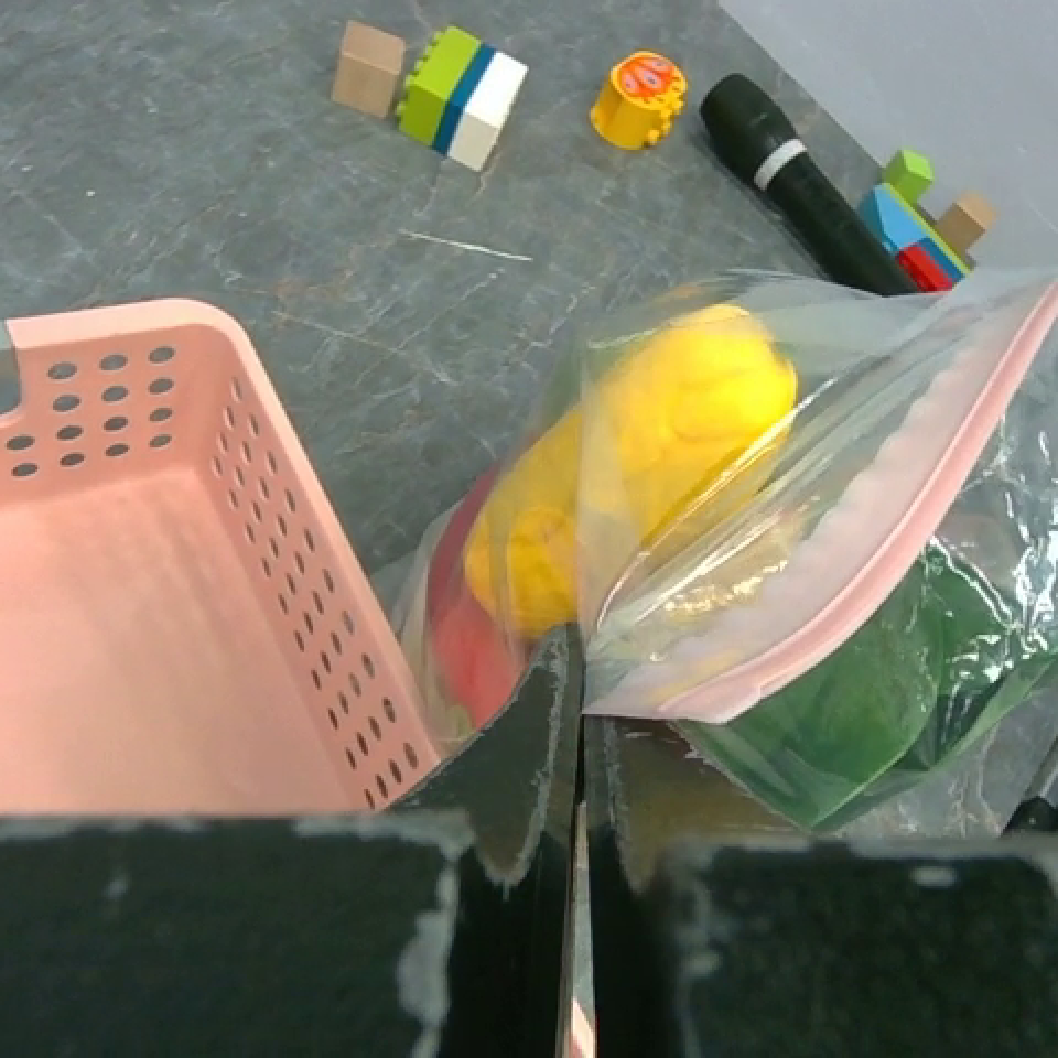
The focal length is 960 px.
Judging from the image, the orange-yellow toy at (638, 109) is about 6.3 cm long.
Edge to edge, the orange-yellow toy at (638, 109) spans 4.5 cm.
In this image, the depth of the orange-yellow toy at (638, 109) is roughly 56.2 cm.
